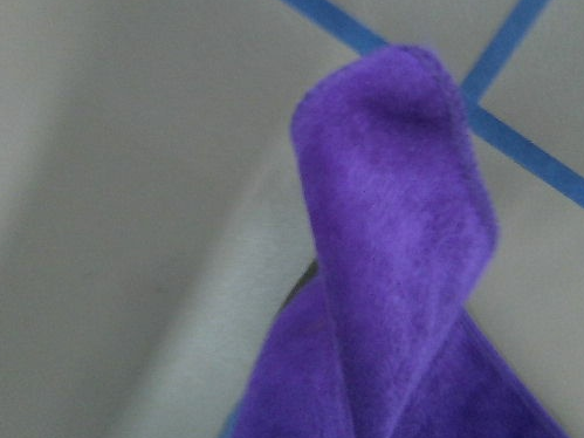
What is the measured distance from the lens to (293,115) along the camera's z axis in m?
0.221

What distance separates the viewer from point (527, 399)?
24.2 cm

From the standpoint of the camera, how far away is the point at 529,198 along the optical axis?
221 mm

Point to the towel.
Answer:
(400, 271)

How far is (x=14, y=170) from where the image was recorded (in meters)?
0.240

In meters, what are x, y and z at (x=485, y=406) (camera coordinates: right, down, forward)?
(0.085, 0.082, 0.236)

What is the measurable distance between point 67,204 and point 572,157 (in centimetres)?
21.5

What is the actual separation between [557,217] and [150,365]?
0.194 m

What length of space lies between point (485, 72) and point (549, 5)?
1.34 inches

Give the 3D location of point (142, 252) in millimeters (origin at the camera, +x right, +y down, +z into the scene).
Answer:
(-66, 15, 244)

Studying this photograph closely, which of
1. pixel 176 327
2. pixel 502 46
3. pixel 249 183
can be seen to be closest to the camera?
pixel 502 46

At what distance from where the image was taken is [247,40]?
0.216 meters

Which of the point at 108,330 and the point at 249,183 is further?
the point at 108,330

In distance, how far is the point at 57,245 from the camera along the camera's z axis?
0.247 meters

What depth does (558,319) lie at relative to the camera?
23.4 cm

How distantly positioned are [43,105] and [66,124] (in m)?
0.012

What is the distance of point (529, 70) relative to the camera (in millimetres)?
208

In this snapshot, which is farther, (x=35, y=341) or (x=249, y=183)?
(x=35, y=341)
